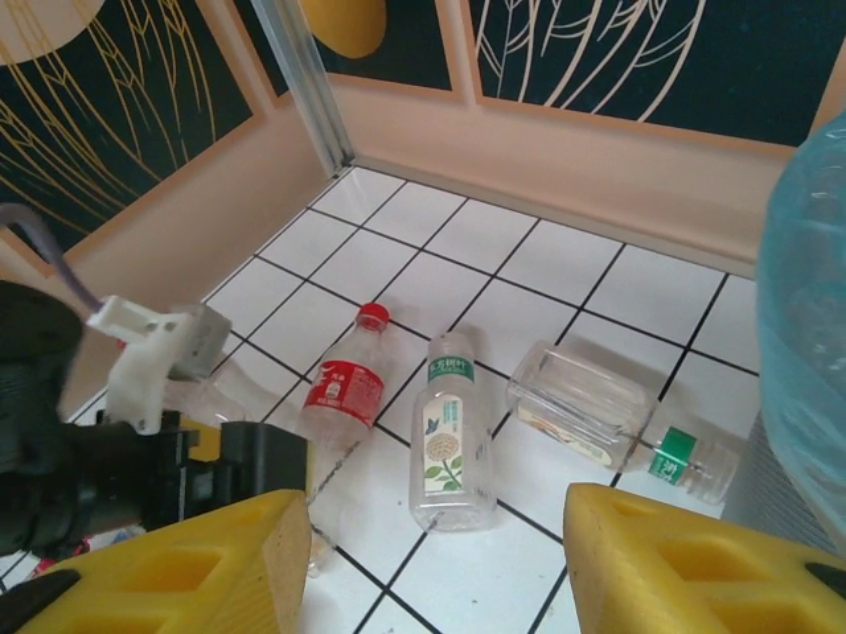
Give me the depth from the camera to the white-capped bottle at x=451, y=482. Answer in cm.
36.2
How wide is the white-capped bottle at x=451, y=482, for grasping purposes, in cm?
5.8
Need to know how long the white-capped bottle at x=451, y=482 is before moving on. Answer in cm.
16.2
